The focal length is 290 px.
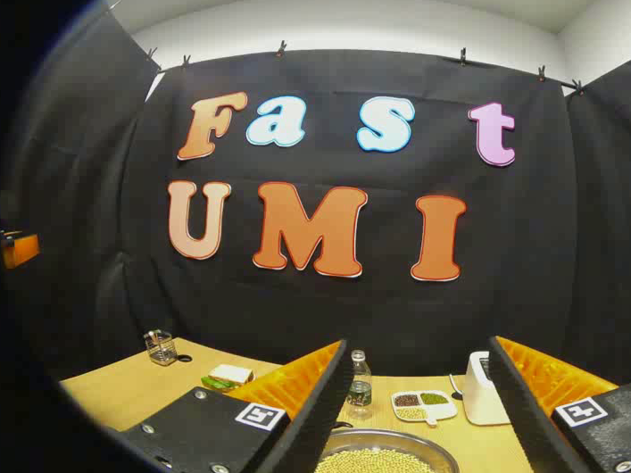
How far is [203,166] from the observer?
3.252ft

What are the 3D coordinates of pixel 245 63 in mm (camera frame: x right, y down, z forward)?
(-384, -808, 1008)

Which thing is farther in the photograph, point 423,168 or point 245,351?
point 245,351

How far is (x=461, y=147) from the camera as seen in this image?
78.8cm

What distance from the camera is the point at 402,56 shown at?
0.870 m

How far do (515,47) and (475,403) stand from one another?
2.265 metres

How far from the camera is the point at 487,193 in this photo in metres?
0.765

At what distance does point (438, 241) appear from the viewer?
79.9cm

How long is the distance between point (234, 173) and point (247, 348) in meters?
0.671

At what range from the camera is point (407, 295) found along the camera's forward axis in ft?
2.672

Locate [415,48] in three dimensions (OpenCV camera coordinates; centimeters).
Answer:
(49.2, -130.2, 130.5)

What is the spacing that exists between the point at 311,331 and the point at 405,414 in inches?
16.52

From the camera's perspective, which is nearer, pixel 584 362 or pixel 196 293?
pixel 584 362

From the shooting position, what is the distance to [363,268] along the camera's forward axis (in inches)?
33.27

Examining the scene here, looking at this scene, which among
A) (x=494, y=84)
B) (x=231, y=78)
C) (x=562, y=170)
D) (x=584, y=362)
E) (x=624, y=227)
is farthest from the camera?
(x=231, y=78)

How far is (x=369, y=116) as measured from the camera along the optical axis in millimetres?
863

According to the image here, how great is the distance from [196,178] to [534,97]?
1.342 metres
